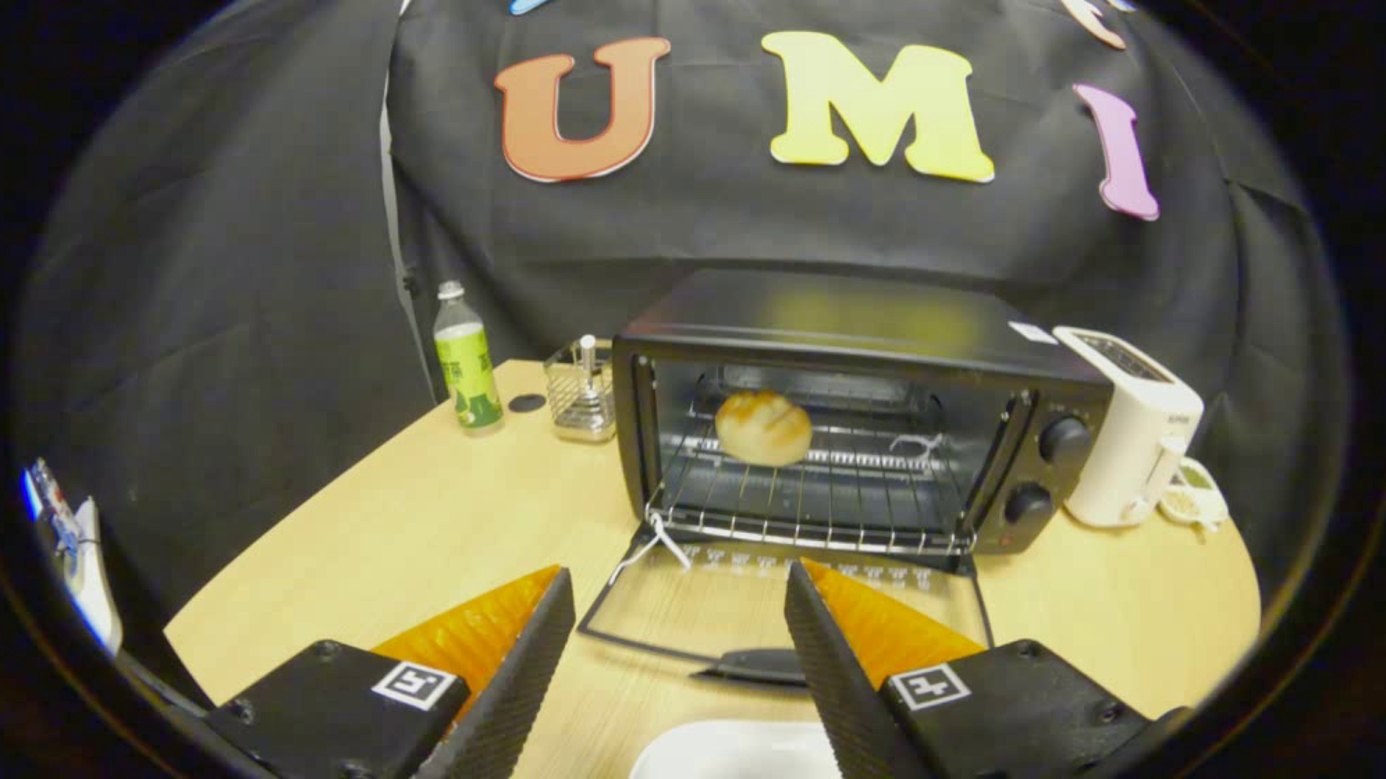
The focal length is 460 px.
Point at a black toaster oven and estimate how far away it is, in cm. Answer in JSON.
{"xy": [953, 405], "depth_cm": 34.7}
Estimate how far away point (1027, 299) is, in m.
0.534
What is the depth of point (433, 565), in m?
0.326
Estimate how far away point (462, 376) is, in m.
0.472
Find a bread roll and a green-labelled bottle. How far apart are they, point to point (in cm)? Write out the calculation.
Bread roll: pixel (761, 422), depth ≈ 32.7 cm
Green-labelled bottle: pixel (458, 328), depth ≈ 45.3 cm
Gap in the image plane ≈ 32.5 cm
Depth gap = 45.3 − 32.7 = 12.6 cm
Distance = √(gap in the image plane² + depth gap²) = √(32.5² + 12.6²) = 34.9 cm
